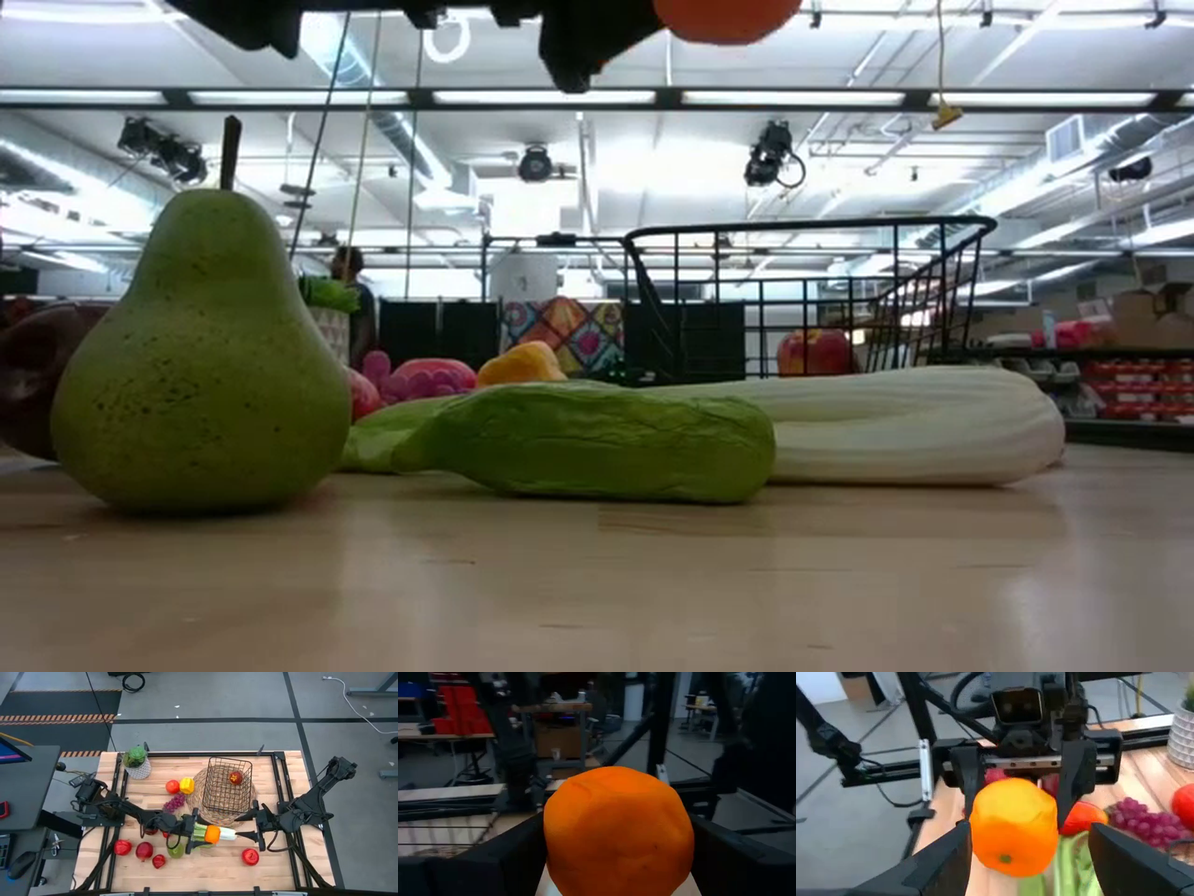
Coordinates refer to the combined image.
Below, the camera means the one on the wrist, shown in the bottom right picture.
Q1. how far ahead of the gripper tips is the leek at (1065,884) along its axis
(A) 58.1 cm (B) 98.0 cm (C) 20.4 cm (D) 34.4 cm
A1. C

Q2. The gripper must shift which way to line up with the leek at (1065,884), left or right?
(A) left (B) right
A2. B

